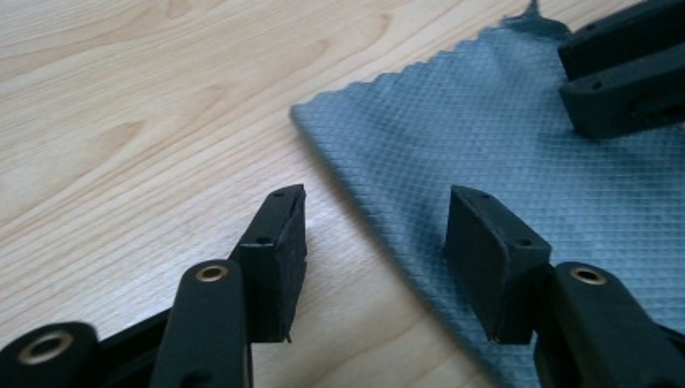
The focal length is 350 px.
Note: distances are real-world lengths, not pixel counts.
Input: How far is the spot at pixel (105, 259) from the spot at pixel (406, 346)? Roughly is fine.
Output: about 4 inches
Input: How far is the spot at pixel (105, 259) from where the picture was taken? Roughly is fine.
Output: about 4 inches
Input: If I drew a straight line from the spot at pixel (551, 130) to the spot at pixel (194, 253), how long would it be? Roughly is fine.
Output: about 5 inches
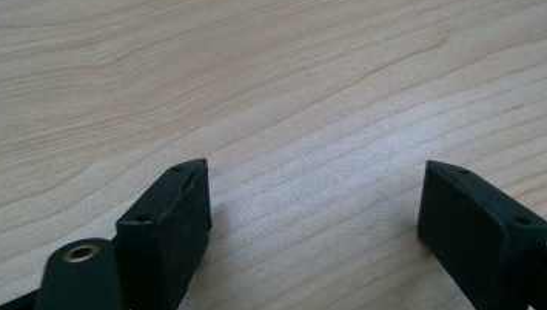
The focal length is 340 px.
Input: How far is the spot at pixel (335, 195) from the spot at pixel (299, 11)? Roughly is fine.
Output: about 4 inches
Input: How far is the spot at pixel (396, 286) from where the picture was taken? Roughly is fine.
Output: about 4 inches
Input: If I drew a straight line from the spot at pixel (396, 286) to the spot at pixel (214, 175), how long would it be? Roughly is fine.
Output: about 3 inches
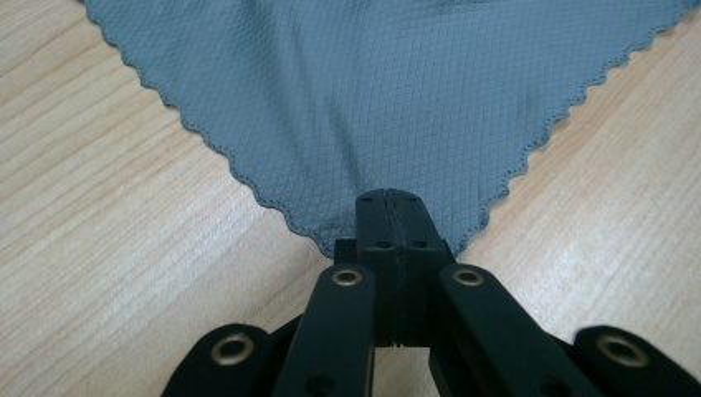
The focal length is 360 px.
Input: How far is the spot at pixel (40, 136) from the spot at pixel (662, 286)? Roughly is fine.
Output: about 8 inches
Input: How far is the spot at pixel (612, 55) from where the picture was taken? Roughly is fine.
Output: about 6 inches
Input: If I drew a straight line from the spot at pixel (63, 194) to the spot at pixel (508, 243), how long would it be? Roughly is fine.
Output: about 6 inches
